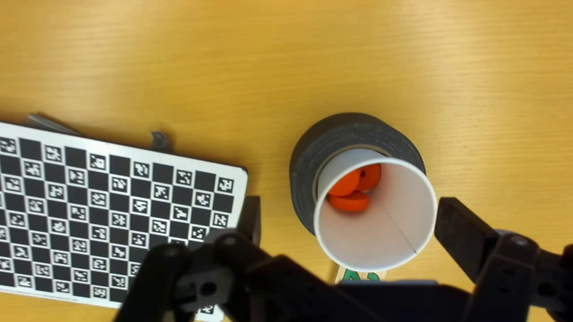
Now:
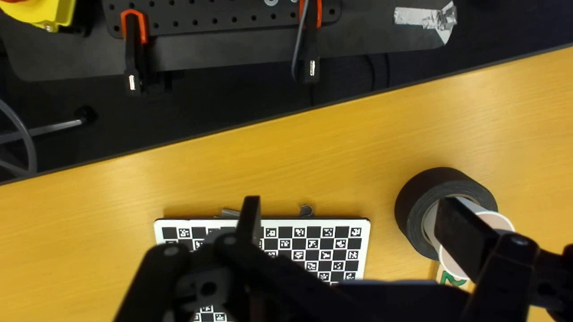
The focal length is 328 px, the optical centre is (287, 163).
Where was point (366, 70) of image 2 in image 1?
hidden
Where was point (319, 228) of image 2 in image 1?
[172, 169]
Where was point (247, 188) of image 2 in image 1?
[74, 91]
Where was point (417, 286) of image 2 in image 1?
on the gripper
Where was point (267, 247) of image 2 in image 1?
[92, 184]
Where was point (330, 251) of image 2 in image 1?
[187, 208]
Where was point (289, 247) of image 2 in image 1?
[126, 192]
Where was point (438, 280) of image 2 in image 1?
[339, 278]
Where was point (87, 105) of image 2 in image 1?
hidden
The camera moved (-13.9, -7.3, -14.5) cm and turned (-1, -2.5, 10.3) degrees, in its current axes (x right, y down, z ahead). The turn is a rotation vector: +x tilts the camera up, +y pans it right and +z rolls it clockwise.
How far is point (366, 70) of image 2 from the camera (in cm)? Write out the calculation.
Match in image 1: hidden, so can't triangulate
Depth by eye ≈ 125.2 cm
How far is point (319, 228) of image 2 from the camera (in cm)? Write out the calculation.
Match in image 1: (172, 169)
Lens distortion: small
Corrected for the turn = (172, 169) rotated by (1, 2.5, -10.3) degrees = (190, 182)
Shift in x = 190 − 319 = -129 px
Pixels from centre = 190 − 287 = -97 px
Depth = (focal length × move right − pixels from centre × move ahead) ÷ shift = (328 × (-13.9) − (-97) × (-14.5)) ÷ (-129) = (-4559.2 − 1406.5) ÷ (-129) = -5965.7 ÷ (-129) = 46.2 cm
